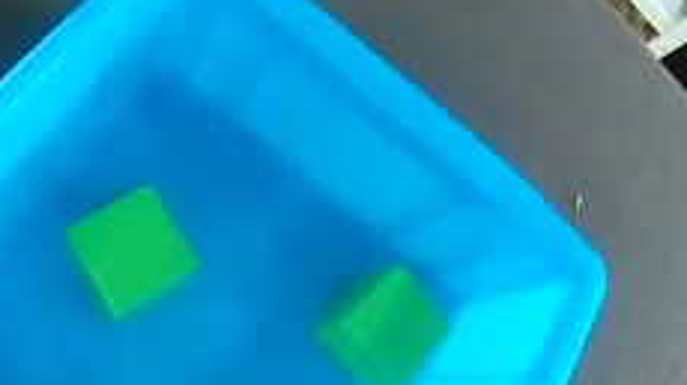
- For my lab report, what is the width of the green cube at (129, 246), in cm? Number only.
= 2.8
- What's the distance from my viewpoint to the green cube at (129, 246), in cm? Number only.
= 17.4
